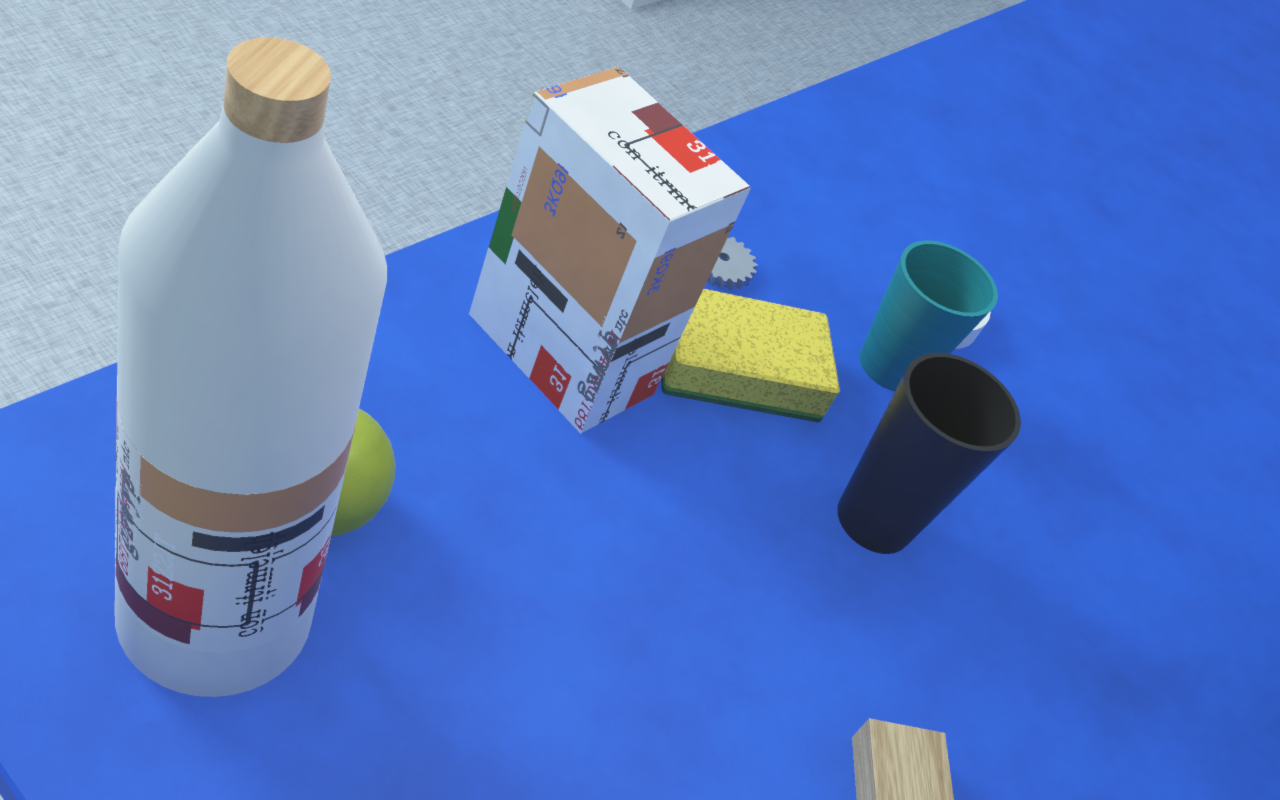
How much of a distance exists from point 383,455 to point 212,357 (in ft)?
0.71

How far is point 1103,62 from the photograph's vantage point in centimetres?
124.9

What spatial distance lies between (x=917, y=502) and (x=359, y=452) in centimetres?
30.1

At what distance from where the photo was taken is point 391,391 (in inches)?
28.70

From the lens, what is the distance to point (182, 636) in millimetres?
547

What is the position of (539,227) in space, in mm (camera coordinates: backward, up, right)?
(-705, 93, -54)

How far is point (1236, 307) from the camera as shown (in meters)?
1.04

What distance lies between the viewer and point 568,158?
0.67m

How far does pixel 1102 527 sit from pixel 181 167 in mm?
623

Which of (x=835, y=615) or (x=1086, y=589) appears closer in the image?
(x=835, y=615)

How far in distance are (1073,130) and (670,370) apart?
56.1cm

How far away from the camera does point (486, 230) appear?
838 mm

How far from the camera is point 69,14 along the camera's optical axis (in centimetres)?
213.7

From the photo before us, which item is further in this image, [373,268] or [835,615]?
[835,615]

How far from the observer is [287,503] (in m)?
0.49

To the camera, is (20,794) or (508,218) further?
(508,218)

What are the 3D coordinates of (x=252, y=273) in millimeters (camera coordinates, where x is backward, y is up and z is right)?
(-409, 40, -121)
